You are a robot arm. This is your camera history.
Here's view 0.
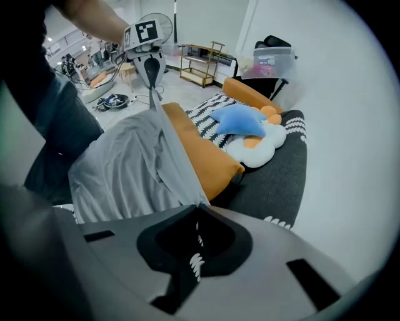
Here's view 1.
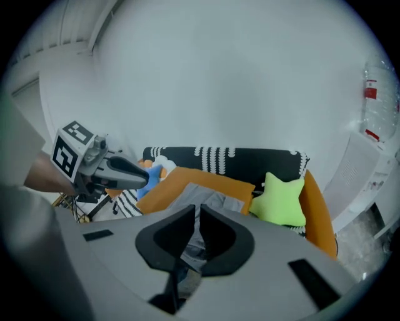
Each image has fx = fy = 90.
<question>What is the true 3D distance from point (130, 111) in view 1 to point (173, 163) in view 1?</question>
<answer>The vector from point (130, 111) in view 1 to point (173, 163) in view 1 has a length of 0.898 metres.</answer>
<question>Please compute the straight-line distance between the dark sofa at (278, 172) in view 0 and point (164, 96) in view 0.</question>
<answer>The vector from the dark sofa at (278, 172) in view 0 to point (164, 96) in view 0 has a length of 1.767 metres.</answer>
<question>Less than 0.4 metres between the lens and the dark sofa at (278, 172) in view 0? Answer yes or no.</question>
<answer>yes</answer>
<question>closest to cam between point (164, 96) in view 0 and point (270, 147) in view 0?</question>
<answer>Comparing point (164, 96) in view 0 with point (270, 147) in view 0, the nearer to the camera is point (270, 147) in view 0.</answer>
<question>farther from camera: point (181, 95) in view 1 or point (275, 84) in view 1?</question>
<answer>Comparing point (181, 95) in view 1 with point (275, 84) in view 1, the object at greater depth is point (181, 95) in view 1.</answer>
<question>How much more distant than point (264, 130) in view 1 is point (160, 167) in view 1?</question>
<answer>How much farther point (160, 167) in view 1 is than point (264, 130) in view 1 from the camera: 0.382 metres.</answer>
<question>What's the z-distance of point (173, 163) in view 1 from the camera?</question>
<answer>Seen from the camera, point (173, 163) in view 1 lies at a depth of 0.865 metres.</answer>
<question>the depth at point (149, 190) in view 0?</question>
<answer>Seen from the camera, point (149, 190) in view 0 lies at a depth of 0.168 metres.</answer>
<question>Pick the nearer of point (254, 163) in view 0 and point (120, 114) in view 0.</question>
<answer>Comparing point (254, 163) in view 0 with point (120, 114) in view 0, the nearer to the camera is point (254, 163) in view 0.</answer>
